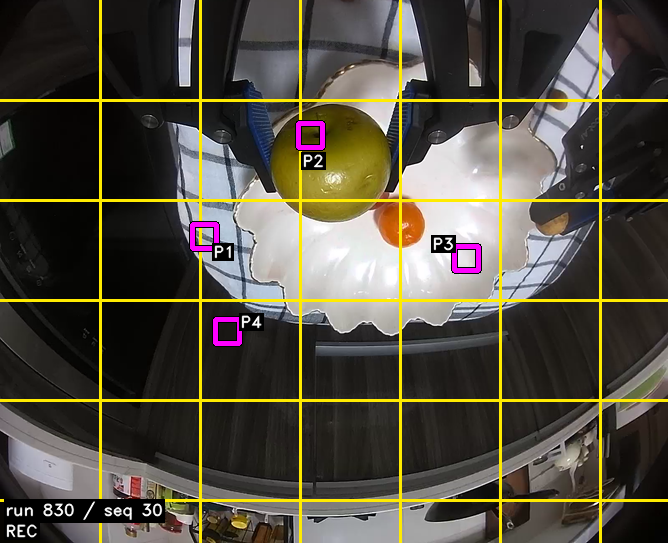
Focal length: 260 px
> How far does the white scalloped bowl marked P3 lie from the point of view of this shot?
Looks like 27.5 centimeters.
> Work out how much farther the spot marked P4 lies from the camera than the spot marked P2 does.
The spot marked P4 is 53.0 centimeters farther back.
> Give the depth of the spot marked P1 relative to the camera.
27.2 centimeters or so.
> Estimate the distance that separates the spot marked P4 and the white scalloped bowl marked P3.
58.0 centimeters or so.
